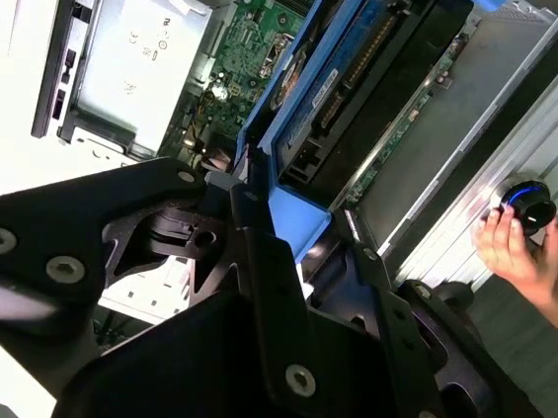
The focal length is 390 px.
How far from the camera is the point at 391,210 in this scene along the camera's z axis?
1.354ft

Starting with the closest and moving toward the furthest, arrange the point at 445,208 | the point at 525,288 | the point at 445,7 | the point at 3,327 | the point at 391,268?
the point at 3,327 < the point at 445,7 < the point at 445,208 < the point at 391,268 < the point at 525,288

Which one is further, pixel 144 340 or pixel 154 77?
pixel 154 77

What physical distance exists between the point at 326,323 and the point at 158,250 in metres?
0.05

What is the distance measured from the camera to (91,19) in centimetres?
28.6

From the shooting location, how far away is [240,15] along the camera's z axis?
422mm

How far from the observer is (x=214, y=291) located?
0.319 ft

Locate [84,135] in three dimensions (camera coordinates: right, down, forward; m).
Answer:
(-0.164, -0.062, 0.323)

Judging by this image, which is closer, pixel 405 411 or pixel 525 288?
pixel 405 411

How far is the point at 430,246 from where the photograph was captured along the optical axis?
596mm

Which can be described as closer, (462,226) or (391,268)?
(391,268)

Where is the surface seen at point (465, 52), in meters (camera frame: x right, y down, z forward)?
(0.208, -0.174, 0.441)

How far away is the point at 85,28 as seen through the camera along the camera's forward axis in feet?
0.94

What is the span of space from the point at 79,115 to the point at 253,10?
0.22 m

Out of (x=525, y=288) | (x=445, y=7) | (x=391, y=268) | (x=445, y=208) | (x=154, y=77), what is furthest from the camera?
(x=525, y=288)

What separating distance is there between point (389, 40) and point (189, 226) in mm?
83

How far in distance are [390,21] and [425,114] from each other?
0.38 m

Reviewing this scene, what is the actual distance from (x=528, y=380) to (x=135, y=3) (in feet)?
7.44

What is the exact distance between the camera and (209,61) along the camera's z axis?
44.3 centimetres

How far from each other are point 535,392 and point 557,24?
2.18 metres

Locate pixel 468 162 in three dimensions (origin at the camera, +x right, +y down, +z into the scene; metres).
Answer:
(0.165, -0.040, 0.345)

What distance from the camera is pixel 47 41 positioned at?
0.940ft

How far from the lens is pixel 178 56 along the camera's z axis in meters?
0.31
